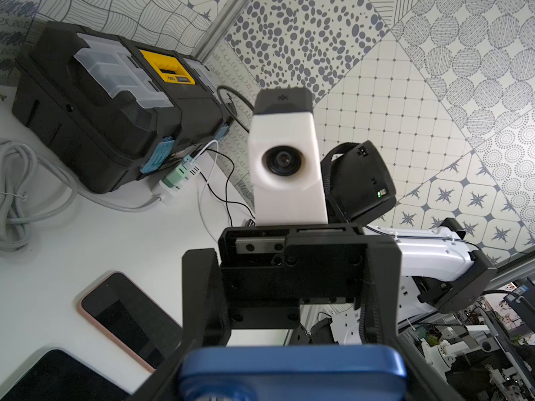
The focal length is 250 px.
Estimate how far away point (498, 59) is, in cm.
59.1
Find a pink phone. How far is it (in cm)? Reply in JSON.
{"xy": [118, 309], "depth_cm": 36.7}
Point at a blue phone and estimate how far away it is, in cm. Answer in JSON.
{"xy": [311, 390], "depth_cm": 7.4}
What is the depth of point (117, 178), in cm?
43.5
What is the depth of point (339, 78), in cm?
69.6
